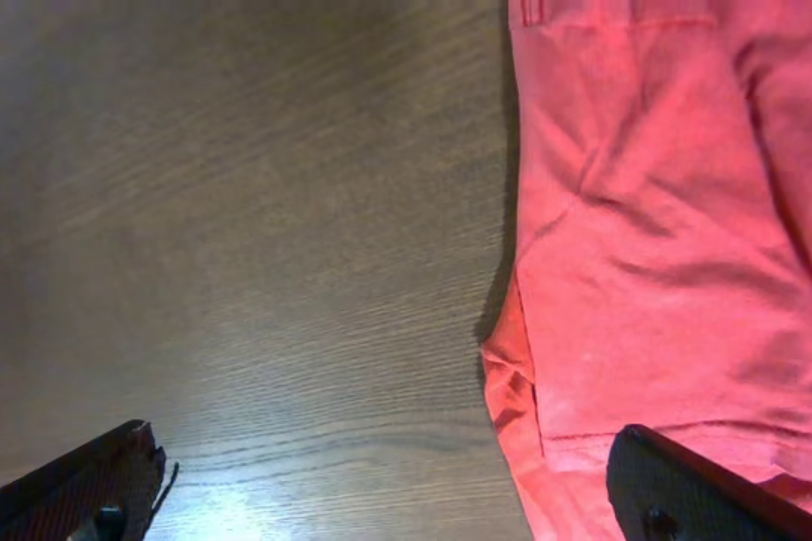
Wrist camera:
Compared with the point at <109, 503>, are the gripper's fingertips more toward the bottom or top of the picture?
Top.
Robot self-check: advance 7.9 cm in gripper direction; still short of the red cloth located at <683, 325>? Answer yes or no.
Yes.
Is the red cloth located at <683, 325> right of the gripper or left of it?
right
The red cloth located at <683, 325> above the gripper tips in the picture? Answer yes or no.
Yes.
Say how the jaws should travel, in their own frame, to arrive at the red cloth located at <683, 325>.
Right 12.2 cm, down 3.2 cm and forward 9.9 cm.
